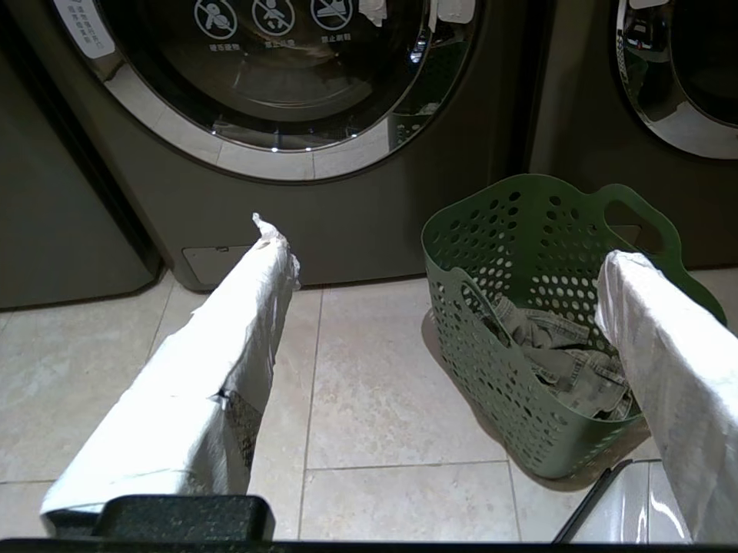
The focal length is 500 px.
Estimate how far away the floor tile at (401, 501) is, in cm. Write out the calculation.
Physical span ≈ 32.4 cm
Endpoints: (304, 501), (512, 501)
Apparent span = 512 − 304 = 208 px
Distance from the camera = focal length × physical span ÷ apparent span = 500 × 32.4 ÷ 208 = 77.9 cm
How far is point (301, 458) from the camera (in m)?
0.821
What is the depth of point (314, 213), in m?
0.885
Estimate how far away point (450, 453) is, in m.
0.814
